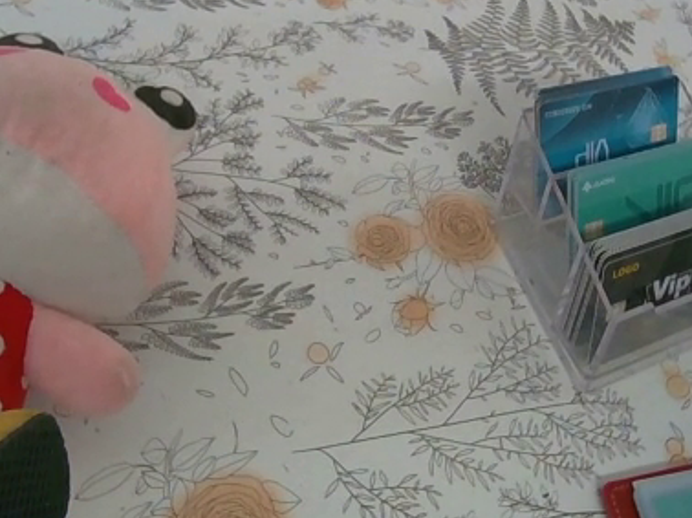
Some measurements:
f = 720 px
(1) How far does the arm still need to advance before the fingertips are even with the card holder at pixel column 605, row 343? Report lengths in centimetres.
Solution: 17.9cm
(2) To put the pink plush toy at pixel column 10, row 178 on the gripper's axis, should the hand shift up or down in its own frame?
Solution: down
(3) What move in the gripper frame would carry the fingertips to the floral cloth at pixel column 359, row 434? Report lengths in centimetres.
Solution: 1.8cm left, 15.0cm down and 15.0cm forward
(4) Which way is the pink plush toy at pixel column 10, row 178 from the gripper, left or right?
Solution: left
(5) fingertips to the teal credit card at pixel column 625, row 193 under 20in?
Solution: yes
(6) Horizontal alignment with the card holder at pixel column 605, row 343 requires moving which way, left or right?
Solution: right
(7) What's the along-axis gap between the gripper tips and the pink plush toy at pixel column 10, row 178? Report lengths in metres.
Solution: 0.135m
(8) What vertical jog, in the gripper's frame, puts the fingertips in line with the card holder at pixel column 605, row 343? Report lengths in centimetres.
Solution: 12.6cm down
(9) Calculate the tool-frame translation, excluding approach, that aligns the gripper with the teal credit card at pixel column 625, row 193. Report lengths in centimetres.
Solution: 10.2cm right and 8.0cm down
